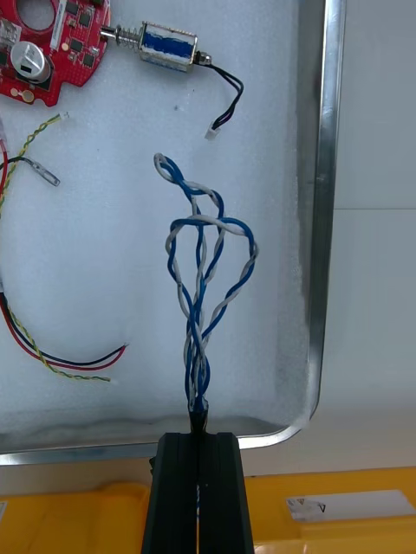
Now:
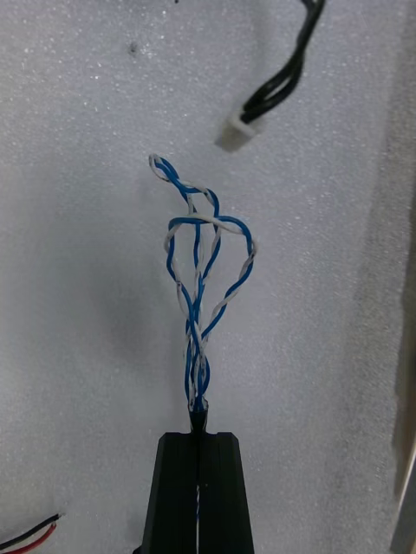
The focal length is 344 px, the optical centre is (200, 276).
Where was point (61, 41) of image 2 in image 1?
[149, 105]
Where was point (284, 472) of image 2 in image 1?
[253, 333]
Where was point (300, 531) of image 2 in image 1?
[266, 381]
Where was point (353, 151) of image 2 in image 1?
[273, 148]
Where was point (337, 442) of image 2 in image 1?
[283, 314]
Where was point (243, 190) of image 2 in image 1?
[223, 165]
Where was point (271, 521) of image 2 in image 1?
[247, 371]
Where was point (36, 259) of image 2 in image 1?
[130, 195]
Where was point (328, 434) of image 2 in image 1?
[277, 308]
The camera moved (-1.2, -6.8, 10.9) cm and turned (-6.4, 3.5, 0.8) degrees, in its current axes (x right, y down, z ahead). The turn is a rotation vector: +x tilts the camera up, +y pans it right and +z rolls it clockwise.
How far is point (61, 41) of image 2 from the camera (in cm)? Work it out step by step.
Match in image 1: (149, 105)
Lens distortion: too large to triangulate
Depth ≈ 7.7 cm
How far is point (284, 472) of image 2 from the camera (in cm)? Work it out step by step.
Match in image 1: (253, 333)
Lens distortion: small
With the camera's turn undone = (253, 333) rotated by (6.4, -3.5, -0.8) degrees = (232, 293)
Disparity in y = 293 − 472 = -179 px
Pixels from centre = 293 − 276 = 17 px
Depth = (focal length × move down − pixels from centre × move ahead) / disparity = (344 × (-6.8) − 17 × 10.9) / (-179) = (-2339.2 − 185.3) / (-179) = -2524.5 / (-179) = 14.1 cm
